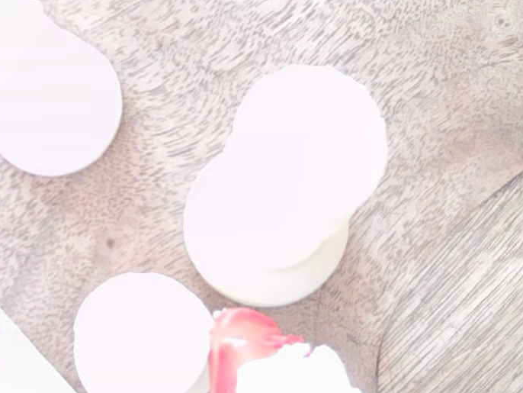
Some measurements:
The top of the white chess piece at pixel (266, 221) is 51 mm above the work surface.
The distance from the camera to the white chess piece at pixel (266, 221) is 114 mm.
